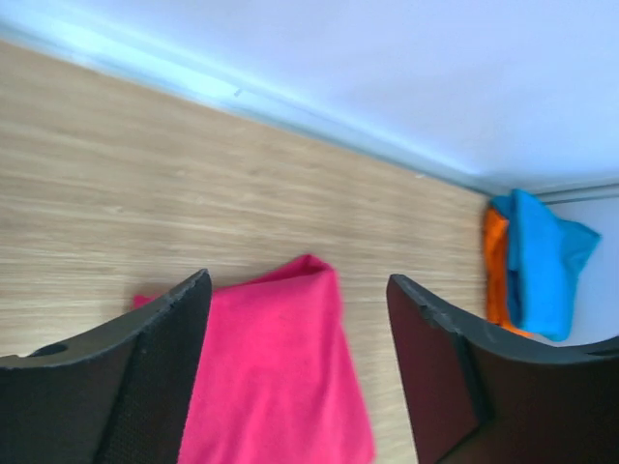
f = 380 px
Are the camera and the spot at pixel column 542, row 324 more than 410 mm apart? Answer: yes
Which is closer to where the photo was taken from, the spot at pixel column 158, row 68 or the spot at pixel column 323, row 132? Reply in plain English. Answer: Of the spot at pixel column 158, row 68 and the spot at pixel column 323, row 132, the shallower in depth is the spot at pixel column 158, row 68.
How far into the scene is the spot at pixel column 394, row 263, counting from the camera? Roughly is fine. Reply in plain English. Answer: Relative to the camera, the spot at pixel column 394, row 263 sits at a depth of 477 mm.
